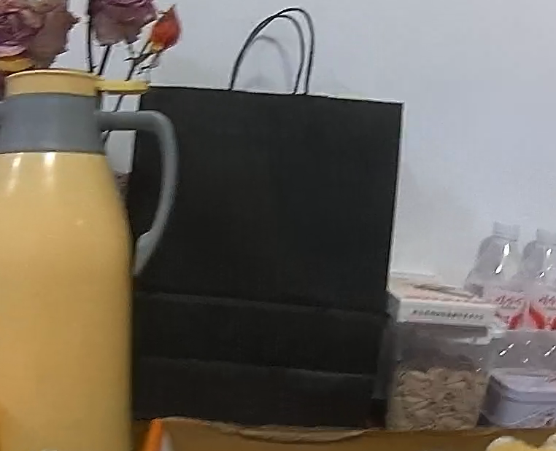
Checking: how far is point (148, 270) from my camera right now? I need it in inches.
Approx. 20.0 in.
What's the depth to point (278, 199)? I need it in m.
Approx. 0.508 m.
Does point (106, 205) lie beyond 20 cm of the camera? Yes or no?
Yes.
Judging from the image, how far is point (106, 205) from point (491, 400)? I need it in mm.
Approx. 432 mm.
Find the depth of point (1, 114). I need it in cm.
Approx. 37.3 cm.
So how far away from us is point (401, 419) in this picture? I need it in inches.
Approx. 20.0 in.
